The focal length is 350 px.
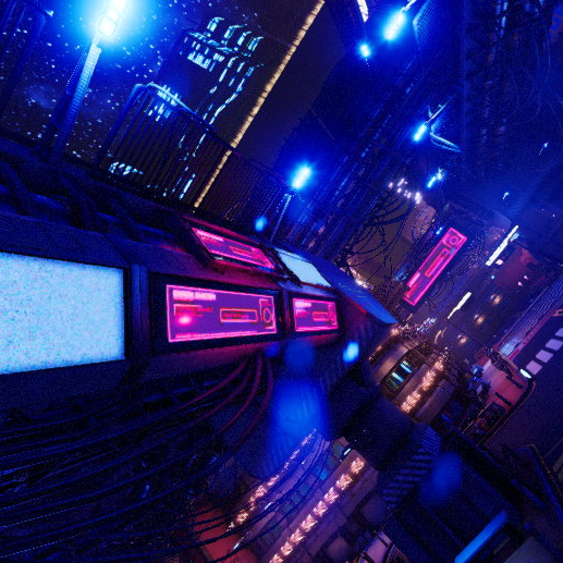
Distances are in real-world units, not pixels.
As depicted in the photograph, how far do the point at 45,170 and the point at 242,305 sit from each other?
457 centimetres

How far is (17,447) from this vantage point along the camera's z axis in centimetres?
445

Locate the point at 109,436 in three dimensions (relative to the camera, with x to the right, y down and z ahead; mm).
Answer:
(-2054, 1860, 4330)

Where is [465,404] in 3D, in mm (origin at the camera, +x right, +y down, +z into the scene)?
(15094, 10037, 27733)

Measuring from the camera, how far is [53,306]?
4.52 metres

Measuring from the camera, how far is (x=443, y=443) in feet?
48.2

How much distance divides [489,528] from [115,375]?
1252cm

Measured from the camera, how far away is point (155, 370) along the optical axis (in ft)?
19.2

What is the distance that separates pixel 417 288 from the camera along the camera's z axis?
1984 inches

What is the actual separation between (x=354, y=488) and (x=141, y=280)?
30.3 metres

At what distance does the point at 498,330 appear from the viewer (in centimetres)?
5792

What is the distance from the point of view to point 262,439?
56.0ft

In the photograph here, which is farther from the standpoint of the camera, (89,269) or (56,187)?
(56,187)

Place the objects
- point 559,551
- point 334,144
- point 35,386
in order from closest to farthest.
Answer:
point 35,386, point 559,551, point 334,144

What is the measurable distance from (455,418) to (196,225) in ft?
89.5

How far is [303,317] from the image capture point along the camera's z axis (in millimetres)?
11049

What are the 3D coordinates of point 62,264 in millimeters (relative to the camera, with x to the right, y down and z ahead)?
(-2829, -229, 4696)

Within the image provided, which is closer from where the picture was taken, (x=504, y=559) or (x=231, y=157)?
(x=231, y=157)

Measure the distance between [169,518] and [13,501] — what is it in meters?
22.1

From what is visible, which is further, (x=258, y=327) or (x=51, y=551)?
(x=51, y=551)

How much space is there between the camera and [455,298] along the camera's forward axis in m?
67.3

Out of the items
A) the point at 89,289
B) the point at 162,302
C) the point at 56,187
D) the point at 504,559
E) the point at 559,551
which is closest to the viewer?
the point at 89,289

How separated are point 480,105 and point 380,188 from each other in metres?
7.21
